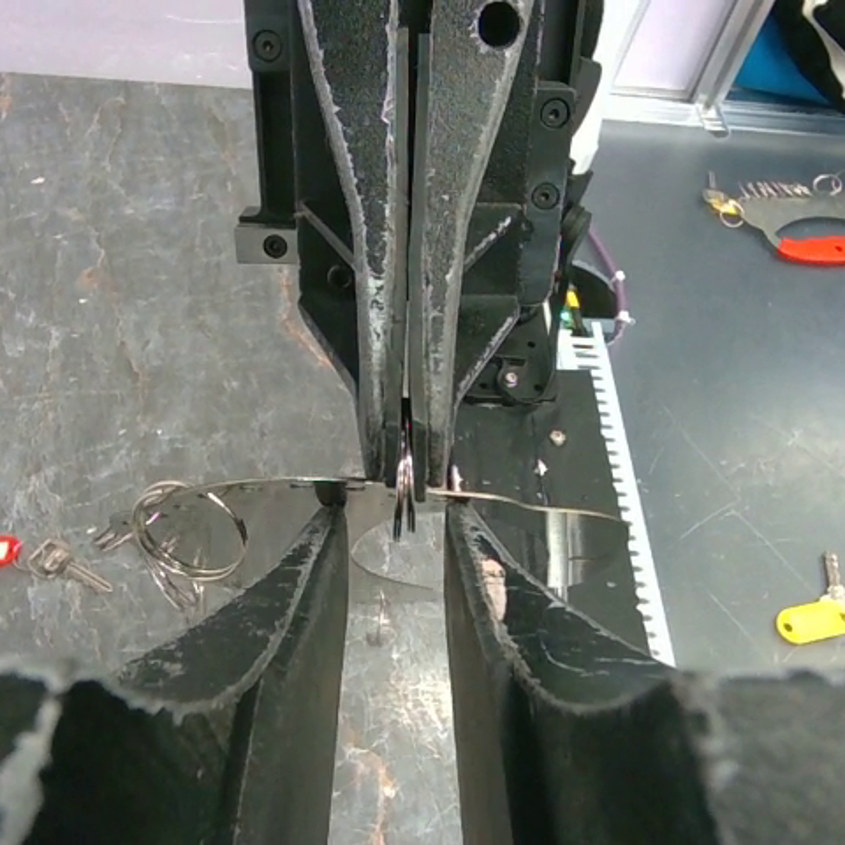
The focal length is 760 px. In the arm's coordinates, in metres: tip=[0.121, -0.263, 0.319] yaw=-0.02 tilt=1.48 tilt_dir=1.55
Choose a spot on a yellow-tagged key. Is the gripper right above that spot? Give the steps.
Yellow-tagged key: pixel (808, 624)
Spot straight below the gripper: (392, 519)
Gap right in the picture ≈ 0.279 m
Gap up in the picture ≈ 0.094 m (measured parallel to the ground, though from here the point appears below the landing spot)
Picture right, in the arm's axes = (cos(yaw), sin(yaw)) = (cos(-0.02), sin(-0.02)) = (1.000, -0.020)
Picture up, in the arm's axes = (-sin(yaw), cos(yaw)) = (0.020, 1.000)
Move = gap right · picture right + gap up · picture up = 0.279 · (1.000, -0.020) + 0.094 · (0.020, 1.000) = (0.281, 0.088) m
Target = tip + move = (0.121, -0.263) + (0.281, 0.088) = (0.402, -0.175) m
Length of the move = √(0.281² + 0.088²) = 0.294 m
Lined up (within 0.02 m)? 0.294 ≥ 0.02, so no
